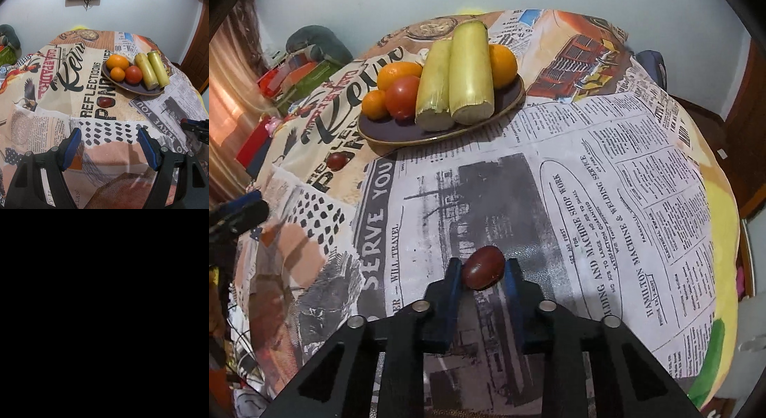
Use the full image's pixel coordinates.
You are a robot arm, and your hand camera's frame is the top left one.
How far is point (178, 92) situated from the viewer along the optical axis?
267mm

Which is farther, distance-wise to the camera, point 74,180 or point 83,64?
point 83,64

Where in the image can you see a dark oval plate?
[135,88]

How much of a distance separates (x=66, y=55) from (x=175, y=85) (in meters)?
0.398

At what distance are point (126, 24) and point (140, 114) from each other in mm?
1367

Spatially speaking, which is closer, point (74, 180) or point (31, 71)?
point (74, 180)

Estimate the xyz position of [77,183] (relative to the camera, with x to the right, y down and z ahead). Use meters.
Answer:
(-0.040, 0.113, 0.105)

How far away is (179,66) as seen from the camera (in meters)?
1.660

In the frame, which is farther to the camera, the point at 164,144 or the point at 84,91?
the point at 84,91

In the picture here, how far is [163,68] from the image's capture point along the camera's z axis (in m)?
0.221

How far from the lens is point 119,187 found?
10.3 centimetres

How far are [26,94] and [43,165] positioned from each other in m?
0.208

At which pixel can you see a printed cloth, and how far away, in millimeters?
[45, 96], 181 millimeters

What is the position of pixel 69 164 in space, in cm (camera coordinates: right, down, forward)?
(-3.1, 5.1, 7.1)

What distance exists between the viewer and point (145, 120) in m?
0.188

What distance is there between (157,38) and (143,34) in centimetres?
30.6

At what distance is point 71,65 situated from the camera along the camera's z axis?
0.884ft

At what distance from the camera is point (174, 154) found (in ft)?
0.196

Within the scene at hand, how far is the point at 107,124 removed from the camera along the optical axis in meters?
0.178

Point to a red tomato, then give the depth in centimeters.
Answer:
(133,74), 22.4 centimeters
